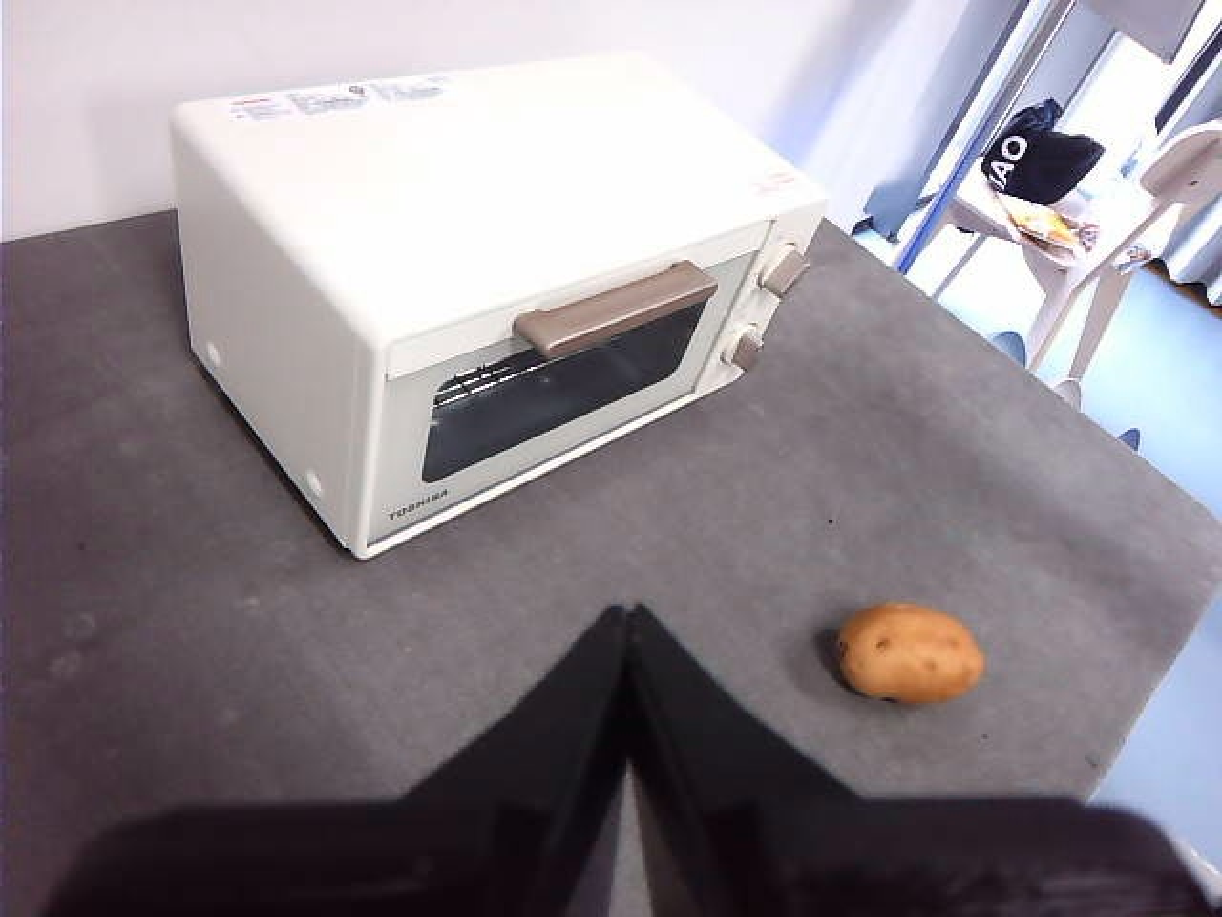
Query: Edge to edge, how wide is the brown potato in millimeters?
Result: 63 millimeters
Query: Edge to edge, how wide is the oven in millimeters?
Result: 270 millimeters
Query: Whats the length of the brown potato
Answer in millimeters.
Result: 95 millimeters
